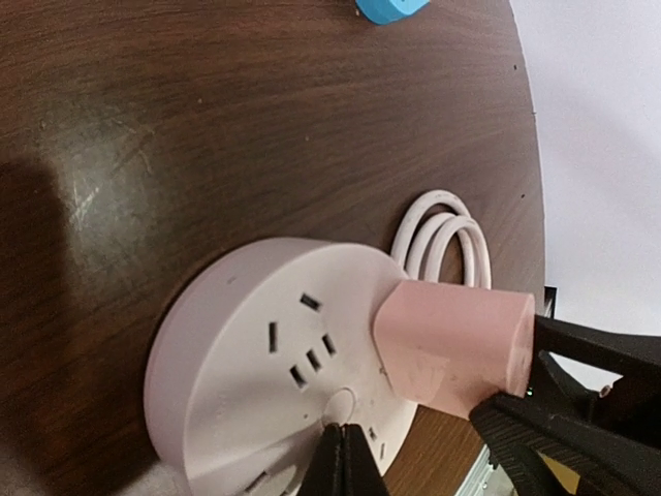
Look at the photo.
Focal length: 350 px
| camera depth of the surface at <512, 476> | 8.4 cm |
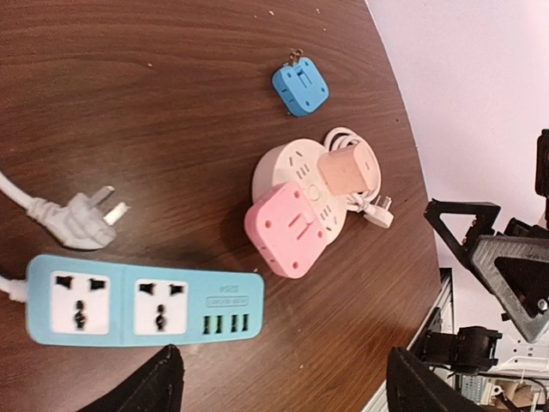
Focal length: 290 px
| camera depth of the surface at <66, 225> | 13.2 cm |
